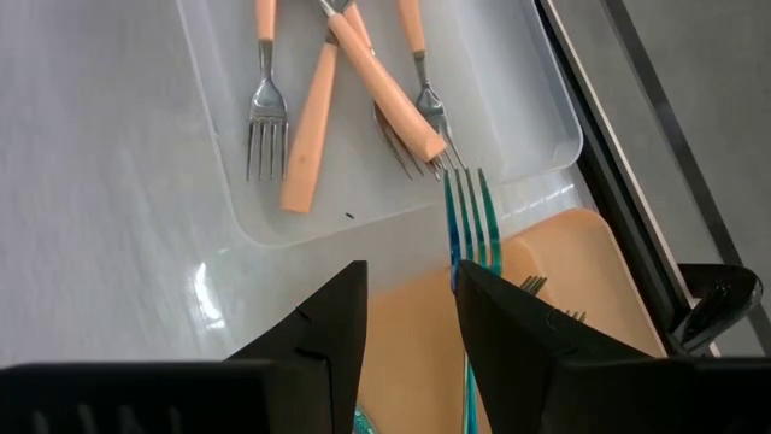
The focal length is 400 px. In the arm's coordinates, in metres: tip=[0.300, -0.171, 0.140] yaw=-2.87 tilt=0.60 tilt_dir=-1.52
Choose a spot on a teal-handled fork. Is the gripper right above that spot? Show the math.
Teal-handled fork: at (470, 239)
Spot straight below the gripper: (366, 295)
Offset right in the image ≈ 0.042 m
Offset up in the image ≈ 0.026 m
Image right, in the arm's axes = (cos(yaw), sin(yaw)) = (cos(-2.87), sin(-2.87)) = (-0.963, -0.268)
Image up, in the arm's axes = (-sin(yaw), cos(yaw)) = (0.268, -0.963)
Move = offset right * image right + offset up * image up = 0.042 * (-0.963, -0.268) + 0.026 * (0.268, -0.963) = (-0.033, -0.036) m
Target = tip + move = (0.300, -0.171) + (-0.033, -0.036) = (0.267, -0.207) m
Length of the move = sqrt((-0.033)^2 + (-0.036)^2) = 0.049 m
Lined up (within 0.02 m)? 0.049 >= 0.02, so no
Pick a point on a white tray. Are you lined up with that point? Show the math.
White tray: at (499, 86)
Spot straight below the gripper: (366, 295)
Offset right in the image ≈ 0.089 m
Offset up in the image ≈ 0.143 m
Image right, in the arm's axes = (cos(yaw), sin(yaw)) = (cos(-2.87), sin(-2.87)) = (-0.963, -0.268)
Image up, in the arm's axes = (-sin(yaw), cos(yaw)) = (0.268, -0.963)
Move = offset right * image right + offset up * image up = 0.089 * (-0.963, -0.268) + 0.143 * (0.268, -0.963) = (-0.047, -0.162) m
Target = tip + move = (0.300, -0.171) + (-0.047, -0.162) = (0.253, -0.333) m
Length of the move = sqrt((-0.047)^2 + (-0.162)^2) = 0.169 m
Lined up (within 0.02 m)? 0.169 >= 0.02, so no
